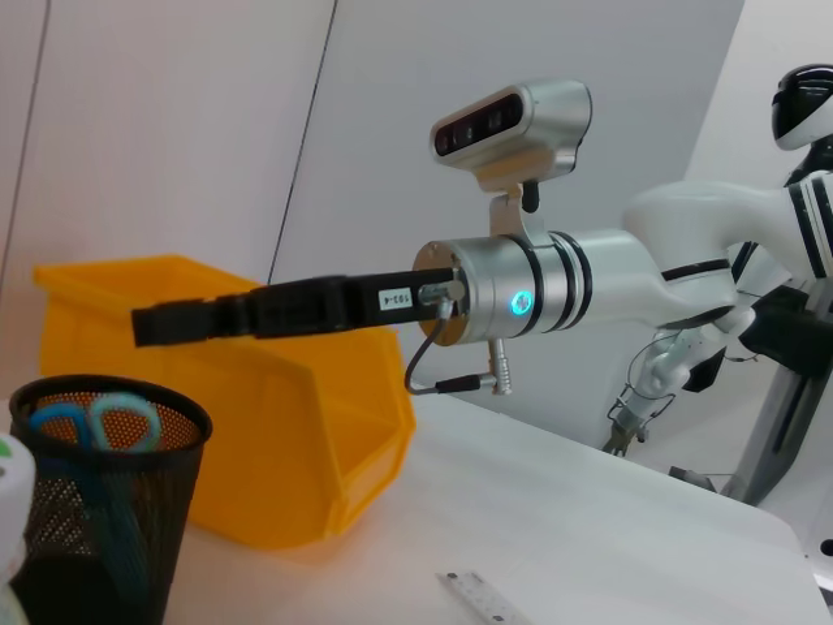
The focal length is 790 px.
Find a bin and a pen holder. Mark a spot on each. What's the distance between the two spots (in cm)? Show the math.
Bin: at (275, 431), depth ≈ 43.8 cm
Pen holder: at (91, 534), depth ≈ 32.8 cm
Offset across the image ≈ 6.2 cm
Depth offset = 43.8 − 32.8 = 11.0 cm
Total distance = √(offset across the image² + depth offset²) = √(6.2² + 11.0²) = 12.6 cm
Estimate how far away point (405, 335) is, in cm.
90.6
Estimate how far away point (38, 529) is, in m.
0.32
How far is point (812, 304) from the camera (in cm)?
206.8
